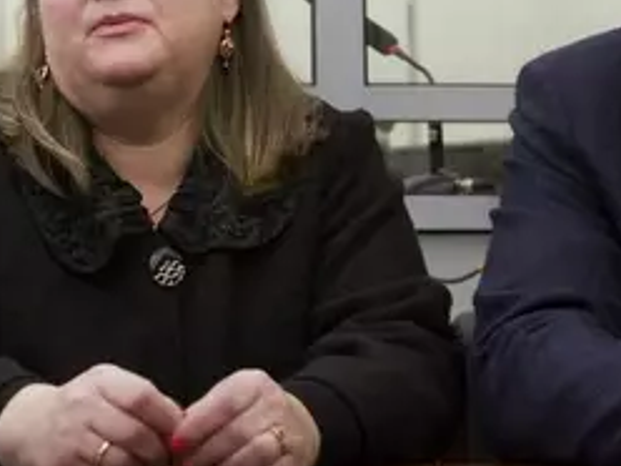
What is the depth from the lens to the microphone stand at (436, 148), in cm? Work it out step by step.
Edges: (393, 47), (467, 195)
Actual size across the line of sight ≈ 31.1 cm
Size in the image = √((467 − 393)² + (195 − 47)²) = 165 px
Focal length ≈ 1460 px
Distance = focal length × actual size ÷ size in the image = 1460 × 31.1 ÷ 165 = 275.2 cm
